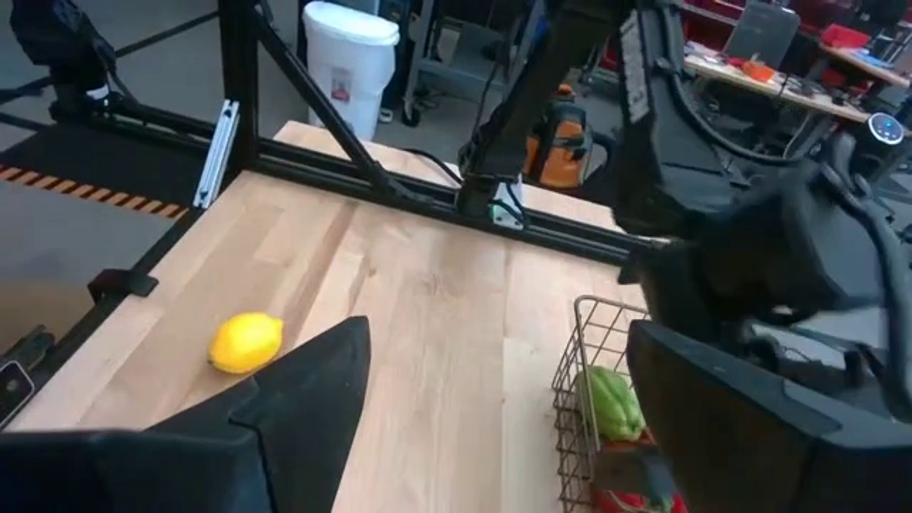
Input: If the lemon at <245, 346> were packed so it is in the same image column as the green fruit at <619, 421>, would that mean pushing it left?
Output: no
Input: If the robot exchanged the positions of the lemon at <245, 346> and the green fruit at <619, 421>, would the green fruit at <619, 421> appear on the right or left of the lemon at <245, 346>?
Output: left
